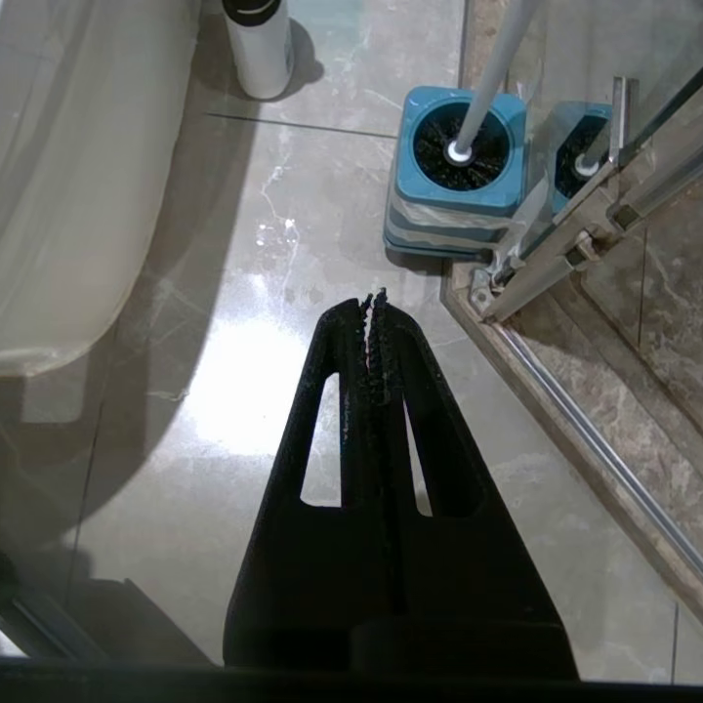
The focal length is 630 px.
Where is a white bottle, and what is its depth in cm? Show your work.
Pixel: (260, 50)
Edge pixels: (232, 51), (292, 45)
Apparent size = sqrt((292 - 232)**2 + (51 - 45)**2) = 60 px
Physical size ~ 6.0 cm
Distance = focal length * physical size / apparent size = 630 * 6.0 / 60 = 63.0 cm
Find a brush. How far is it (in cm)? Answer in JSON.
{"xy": [483, 97], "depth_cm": 43.4}
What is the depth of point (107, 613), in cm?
62.2
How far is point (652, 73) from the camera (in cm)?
30.5
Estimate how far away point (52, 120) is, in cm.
38.0
